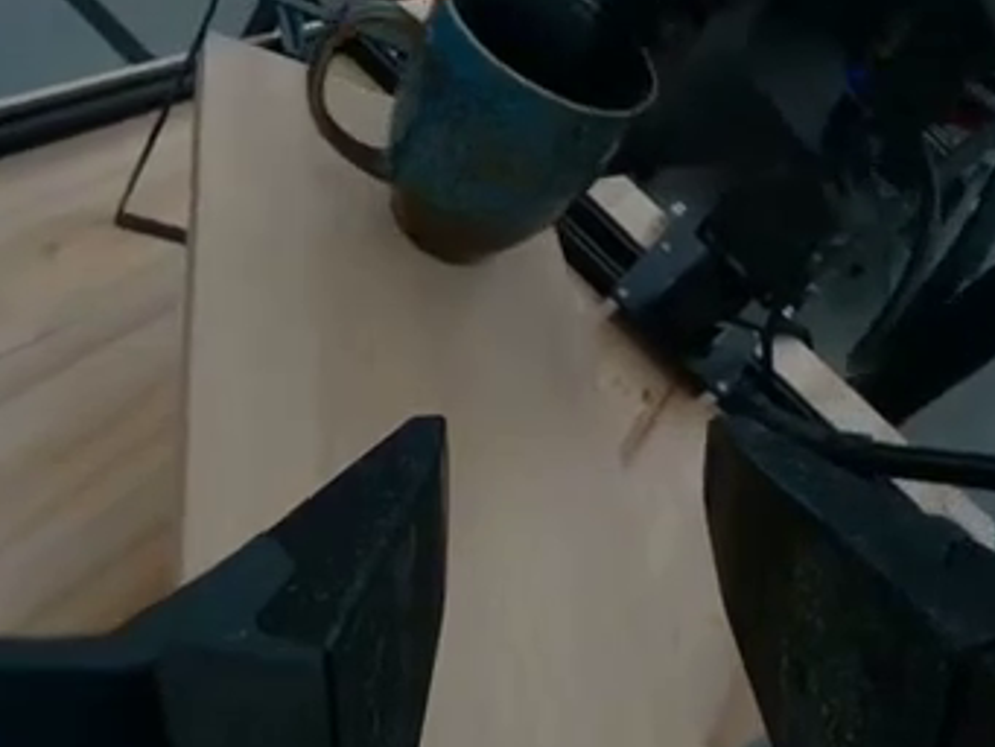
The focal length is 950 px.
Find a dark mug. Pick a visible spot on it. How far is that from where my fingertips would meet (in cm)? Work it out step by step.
Where the fingertips would meet: pixel (589, 466), depth ≈ 11.0 cm
Dark mug: pixel (497, 100), depth ≈ 36.4 cm
Ahead = object depth - fingertip depth = 36.4 - 11.0 = 25.4 cm
Right of the fingertips ≈ -1.2 cm
Down from the fingertips ≈ -9.6 cm
Straight-line distance = √(ahead² + right² + down²) = √(25.4² + (-1.2)² + (-9.6)²) = 27.2 cm
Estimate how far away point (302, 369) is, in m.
0.363
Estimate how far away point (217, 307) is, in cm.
35.8
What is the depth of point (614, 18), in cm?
38.1
